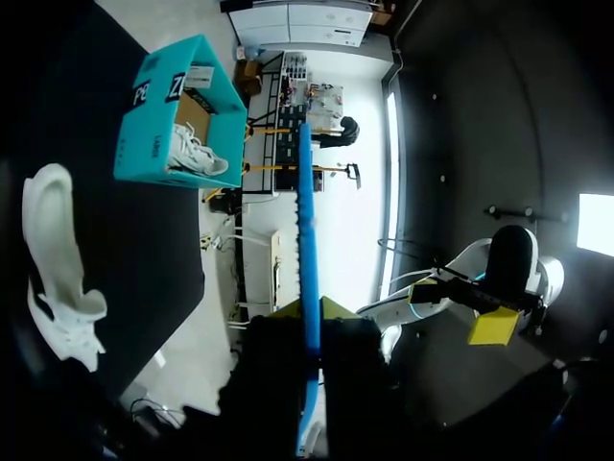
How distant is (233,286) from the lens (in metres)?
3.00

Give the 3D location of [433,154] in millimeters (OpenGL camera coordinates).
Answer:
(2058, 1216, -2826)

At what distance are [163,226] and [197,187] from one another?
0.20 metres

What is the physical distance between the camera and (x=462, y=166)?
7.385 feet

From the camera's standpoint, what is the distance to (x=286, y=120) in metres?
2.54

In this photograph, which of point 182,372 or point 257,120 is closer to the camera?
point 182,372

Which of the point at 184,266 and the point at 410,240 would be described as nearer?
the point at 184,266

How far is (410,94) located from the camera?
2667mm

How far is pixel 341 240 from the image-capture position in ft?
10.47

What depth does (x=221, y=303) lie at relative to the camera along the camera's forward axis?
2449 millimetres

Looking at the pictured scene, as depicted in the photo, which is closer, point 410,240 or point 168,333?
point 168,333

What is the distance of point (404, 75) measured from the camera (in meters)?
2.58

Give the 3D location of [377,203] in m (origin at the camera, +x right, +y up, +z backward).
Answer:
(1.067, 0.370, -3.149)

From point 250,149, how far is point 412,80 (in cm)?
312.1

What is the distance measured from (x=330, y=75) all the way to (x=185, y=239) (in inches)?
144.85

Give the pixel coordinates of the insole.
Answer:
(307, 220)

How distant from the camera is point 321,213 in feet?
10.24

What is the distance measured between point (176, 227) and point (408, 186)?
3127mm
